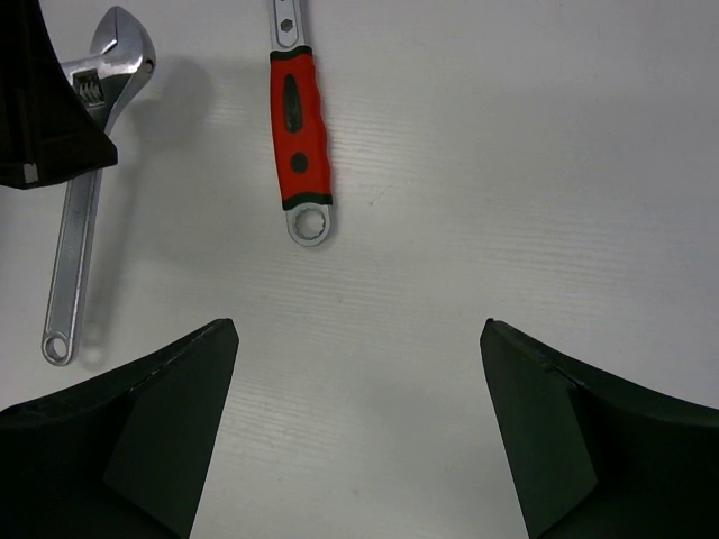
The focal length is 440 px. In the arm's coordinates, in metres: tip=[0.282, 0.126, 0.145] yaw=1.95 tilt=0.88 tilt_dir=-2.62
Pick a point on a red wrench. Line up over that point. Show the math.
Red wrench: pixel (299, 124)
Spot straight below the gripper: (396, 302)
Error right in the image ≈ -0.060 m
Error up in the image ≈ 0.117 m
Image right, in the arm's axes = (cos(yaw), sin(yaw)) = (cos(1.95), sin(1.95)) = (-0.370, 0.929)
Image up, in the arm's axes = (-sin(yaw), cos(yaw)) = (-0.929, -0.370)
Move = error right × image right + error up × image up = -0.060 × (-0.370, 0.929) + 0.117 × (-0.929, -0.370) = (-0.086, -0.099) m
New position = tip + move = (0.282, 0.126) + (-0.086, -0.099) = (0.196, 0.027) m
Length of the move = √((-0.086)² + (-0.099)²) = 0.131 m
Lined up before the move (within 0.02 m)? 0.131 ≥ 0.02, so no
